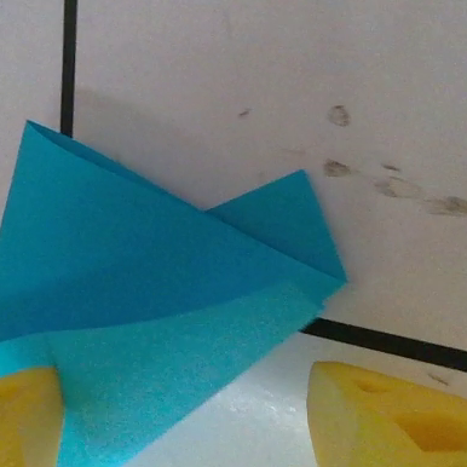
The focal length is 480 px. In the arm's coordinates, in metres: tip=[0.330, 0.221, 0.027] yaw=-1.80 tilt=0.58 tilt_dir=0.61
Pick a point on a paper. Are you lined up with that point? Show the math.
Paper: at (151, 298)
Spot straight below the gripper: (189, 382)
Offset right in the image ~ -0.008 m
Offset up in the image ~ 0.017 m
Image right, in the arm's axes = (cos(yaw), sin(yaw)) = (cos(-1.80), sin(-1.80)) = (-0.227, -0.974)
Image up, in the arm's axes = (-sin(yaw), cos(yaw)) = (0.974, -0.227)
Move = offset right * image right + offset up * image up = -0.008 * (-0.227, -0.974) + 0.017 * (0.974, -0.227) = (0.018, 0.004) m
Target = tip + move = (0.330, 0.221) + (0.018, 0.004) = (0.348, 0.225) m
Distance to move = sqrt(0.018**2 + 0.004**2) = 0.018 m
Lined up (within 0.02 m)? 0.018 < 0.02, so yes
